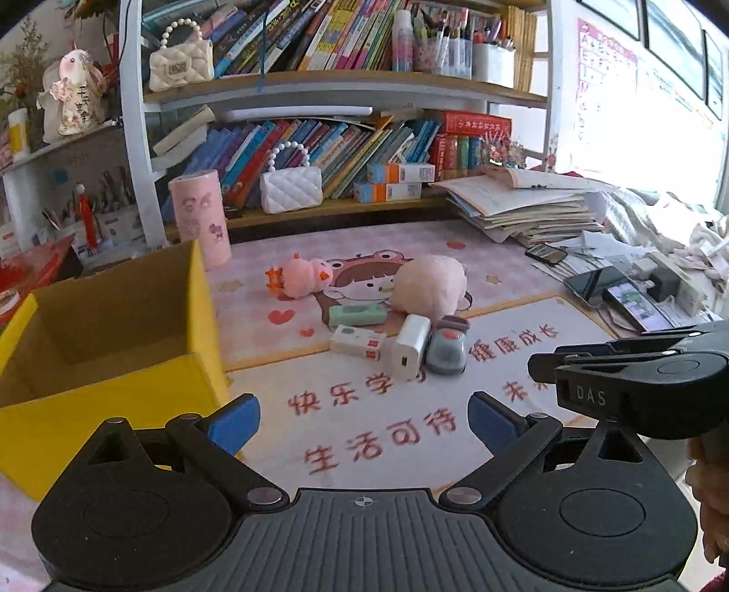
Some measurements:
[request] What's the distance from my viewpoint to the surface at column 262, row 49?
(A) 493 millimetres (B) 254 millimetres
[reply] (A)
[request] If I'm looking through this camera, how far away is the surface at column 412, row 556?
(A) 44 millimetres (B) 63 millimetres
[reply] (A)
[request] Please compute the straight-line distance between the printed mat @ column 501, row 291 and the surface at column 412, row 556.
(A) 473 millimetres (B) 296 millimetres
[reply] (A)
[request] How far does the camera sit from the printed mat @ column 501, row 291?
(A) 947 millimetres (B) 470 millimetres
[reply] (B)
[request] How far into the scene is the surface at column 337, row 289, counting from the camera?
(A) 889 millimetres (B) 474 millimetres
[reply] (B)
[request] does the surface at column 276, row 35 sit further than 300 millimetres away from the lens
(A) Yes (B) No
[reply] (A)
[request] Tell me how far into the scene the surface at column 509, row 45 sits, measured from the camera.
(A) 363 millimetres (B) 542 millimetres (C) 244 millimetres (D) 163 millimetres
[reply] (B)
